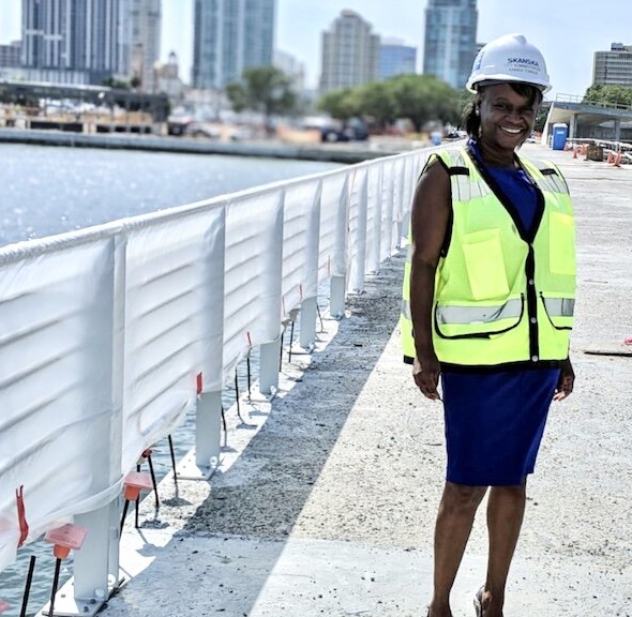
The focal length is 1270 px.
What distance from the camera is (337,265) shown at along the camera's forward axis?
10.7 m

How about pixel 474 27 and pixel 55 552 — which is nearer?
pixel 55 552

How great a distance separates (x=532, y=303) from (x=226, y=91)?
3.54 meters

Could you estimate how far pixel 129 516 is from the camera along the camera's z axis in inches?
212

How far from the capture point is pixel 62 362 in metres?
3.96

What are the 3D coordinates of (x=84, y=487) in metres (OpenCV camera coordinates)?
(-0.77, 0.59, 4.21)

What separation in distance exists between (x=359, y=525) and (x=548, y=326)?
167cm

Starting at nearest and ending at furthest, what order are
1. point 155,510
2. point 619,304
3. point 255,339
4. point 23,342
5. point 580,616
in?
point 23,342 → point 580,616 → point 155,510 → point 255,339 → point 619,304

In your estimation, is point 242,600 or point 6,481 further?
point 242,600

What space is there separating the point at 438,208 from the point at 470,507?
95cm

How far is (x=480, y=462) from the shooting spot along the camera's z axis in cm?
391

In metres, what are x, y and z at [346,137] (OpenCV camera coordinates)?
(0.19, -1.04, 7.72)

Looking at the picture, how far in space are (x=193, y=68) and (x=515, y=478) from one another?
5.22 meters

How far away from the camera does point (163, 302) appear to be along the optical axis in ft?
16.7

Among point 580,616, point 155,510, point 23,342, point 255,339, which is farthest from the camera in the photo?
point 255,339

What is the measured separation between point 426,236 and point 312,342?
17.9ft

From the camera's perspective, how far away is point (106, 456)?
14.2ft

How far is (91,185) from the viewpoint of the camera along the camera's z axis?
3111 inches

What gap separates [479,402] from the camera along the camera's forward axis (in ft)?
12.8

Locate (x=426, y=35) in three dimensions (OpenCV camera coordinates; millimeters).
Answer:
(1261, -3101, 14403)

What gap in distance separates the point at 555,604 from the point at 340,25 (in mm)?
6317

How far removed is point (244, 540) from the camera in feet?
16.7

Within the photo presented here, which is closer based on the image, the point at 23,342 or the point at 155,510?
the point at 23,342
